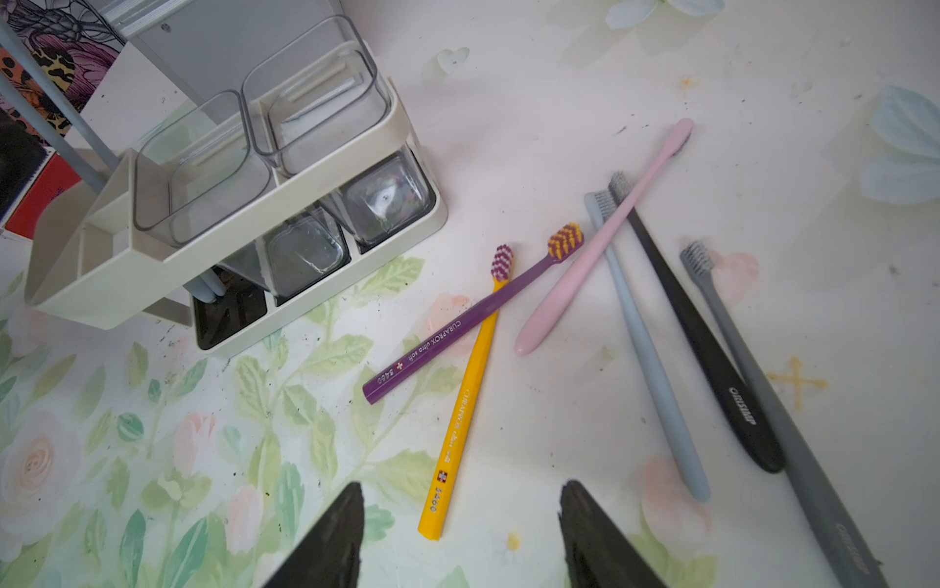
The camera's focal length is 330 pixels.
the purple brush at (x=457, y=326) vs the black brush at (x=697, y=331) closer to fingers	The purple brush
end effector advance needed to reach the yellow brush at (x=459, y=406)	0.099 metres
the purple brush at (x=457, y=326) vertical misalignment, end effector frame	Down 0.023 metres
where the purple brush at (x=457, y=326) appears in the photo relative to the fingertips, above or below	Above
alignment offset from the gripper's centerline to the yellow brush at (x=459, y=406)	Left 0.002 metres, down 0.060 metres
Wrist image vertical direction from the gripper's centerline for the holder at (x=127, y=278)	Up
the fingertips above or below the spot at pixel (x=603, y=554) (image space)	Above
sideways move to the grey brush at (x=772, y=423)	Right 0.162 metres
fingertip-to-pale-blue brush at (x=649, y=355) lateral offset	Right 0.111 metres
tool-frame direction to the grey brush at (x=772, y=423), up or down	Down
